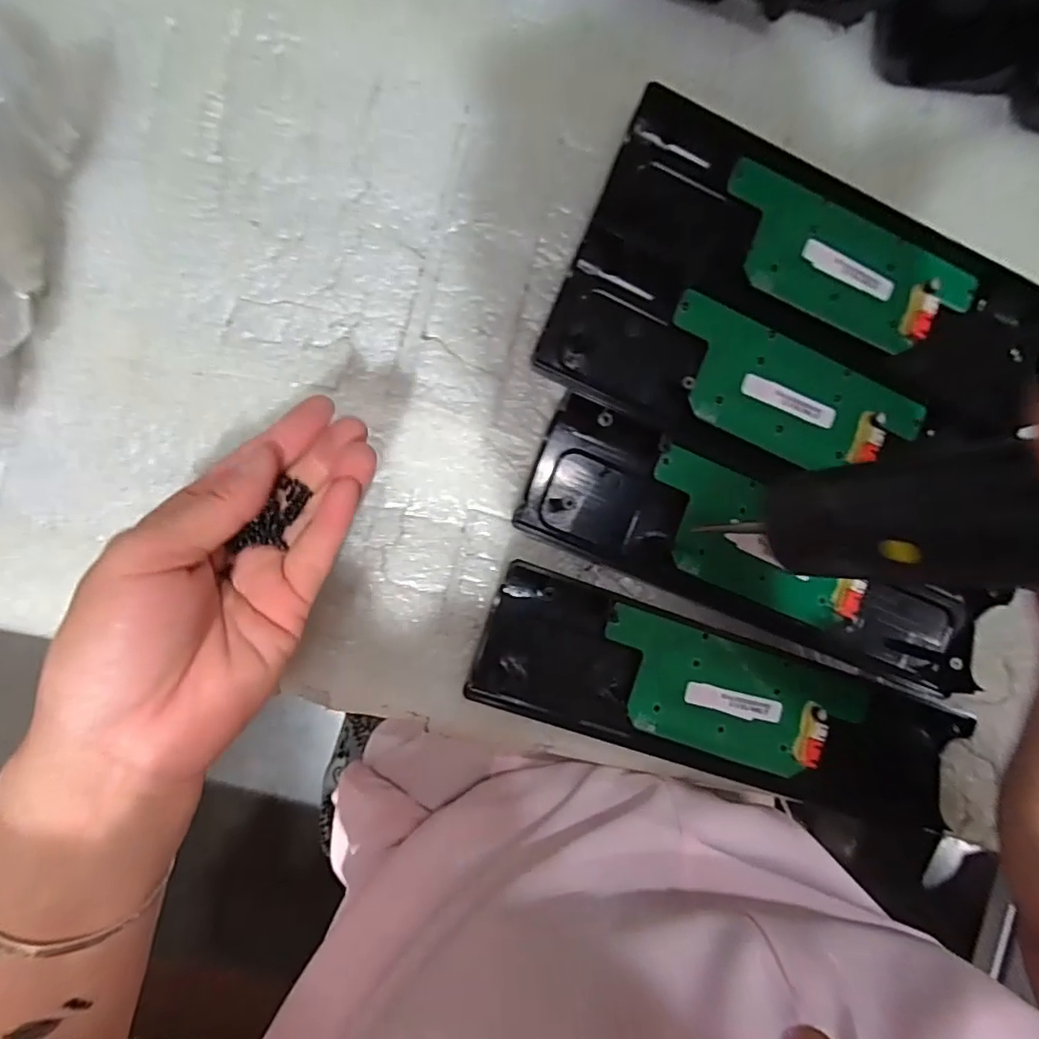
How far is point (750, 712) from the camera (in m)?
0.270
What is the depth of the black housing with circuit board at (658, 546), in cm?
27.6
